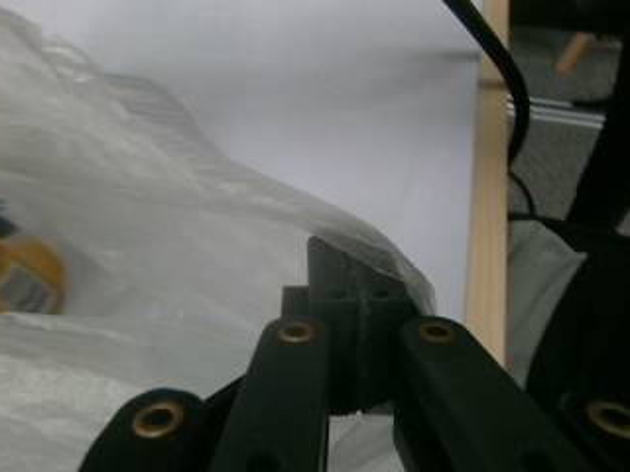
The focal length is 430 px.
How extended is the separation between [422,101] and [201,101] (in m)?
0.154

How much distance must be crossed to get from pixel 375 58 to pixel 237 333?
0.235m

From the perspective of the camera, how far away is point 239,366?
191 mm

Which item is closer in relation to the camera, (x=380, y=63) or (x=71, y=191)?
(x=71, y=191)

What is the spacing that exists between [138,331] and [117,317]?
1.4 centimetres

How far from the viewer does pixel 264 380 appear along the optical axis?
0.061m

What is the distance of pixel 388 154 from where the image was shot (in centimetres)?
27.6

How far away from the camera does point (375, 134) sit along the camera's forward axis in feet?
0.931

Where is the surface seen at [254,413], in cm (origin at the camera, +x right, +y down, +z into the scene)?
(-0.8, 2.3, 5.5)

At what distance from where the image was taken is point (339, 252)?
0.108 metres

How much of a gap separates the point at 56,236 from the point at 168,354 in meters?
0.087

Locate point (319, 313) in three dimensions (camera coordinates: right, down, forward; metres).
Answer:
(0.001, 0.015, 0.082)

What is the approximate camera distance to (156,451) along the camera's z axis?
2.01 inches

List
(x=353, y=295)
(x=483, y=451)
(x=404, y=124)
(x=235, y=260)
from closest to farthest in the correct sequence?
(x=483, y=451), (x=353, y=295), (x=235, y=260), (x=404, y=124)

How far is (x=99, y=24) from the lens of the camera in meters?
0.331

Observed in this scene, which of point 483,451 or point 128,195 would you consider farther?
point 128,195

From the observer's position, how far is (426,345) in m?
0.069
